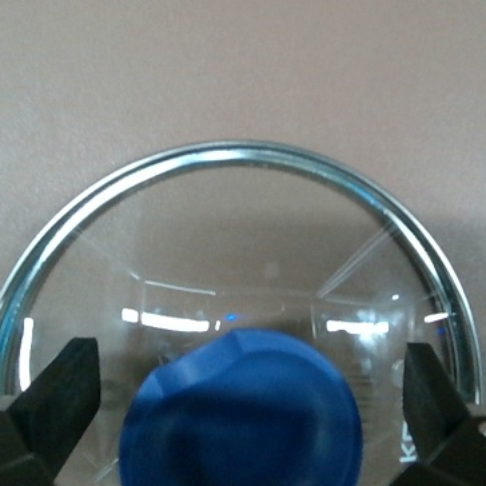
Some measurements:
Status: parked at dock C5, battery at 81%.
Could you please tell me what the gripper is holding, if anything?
Nothing that I can see
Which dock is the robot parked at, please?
The robot is parked at dock C5.
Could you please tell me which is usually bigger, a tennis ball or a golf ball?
A tennis ball is bigger than a golf ball.
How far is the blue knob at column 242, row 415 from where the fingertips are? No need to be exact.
~0.03 m
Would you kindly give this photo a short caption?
Clear lid with a blue knob
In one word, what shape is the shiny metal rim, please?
Round
